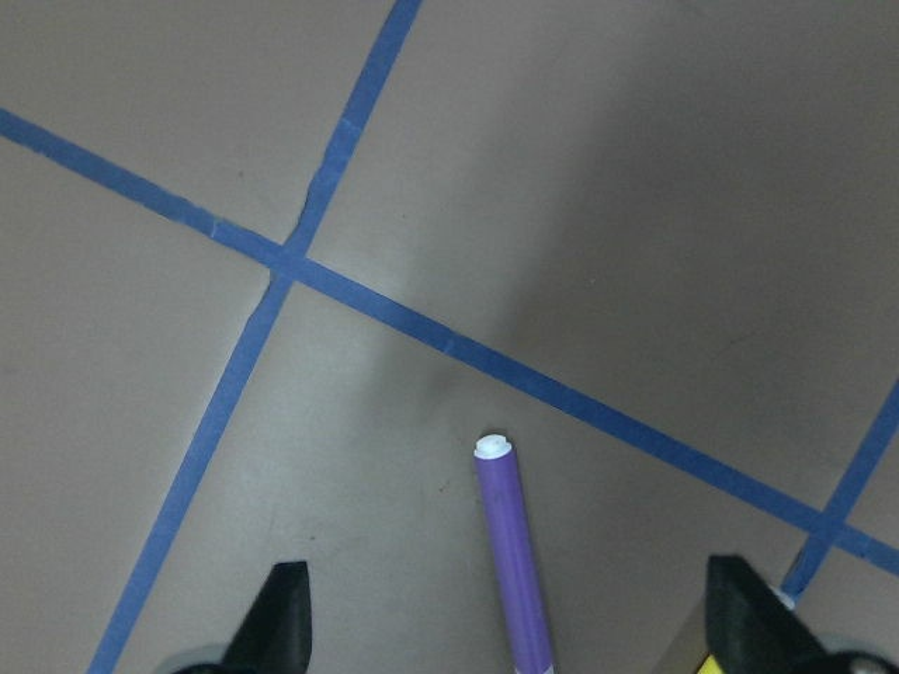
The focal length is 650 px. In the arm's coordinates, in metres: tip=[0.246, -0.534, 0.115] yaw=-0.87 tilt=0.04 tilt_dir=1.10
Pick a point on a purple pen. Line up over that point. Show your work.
Purple pen: pixel (495, 455)
Going straight down, the gripper lands at: (491, 470)
Offset right in the picture ≈ 0.002 m
Offset up in the picture ≈ 0.005 m
Picture right, in the arm's axes = (cos(yaw), sin(yaw)) = (cos(-0.87), sin(-0.87)) = (0.645, -0.764)
Picture up, in the arm's axes = (-sin(yaw), cos(yaw)) = (0.764, 0.645)
Move = offset right * picture right + offset up * picture up = 0.002 * (0.645, -0.764) + 0.005 * (0.764, 0.645) = (0.005, 0.002) m
New position = tip + move = (0.246, -0.534) + (0.005, 0.002) = (0.251, -0.532) m
Length of the move = sqrt(0.005^2 + 0.002^2) = 0.005 m
Lined up before the move (within 0.02 m)? 0.005 < 0.02, so yes
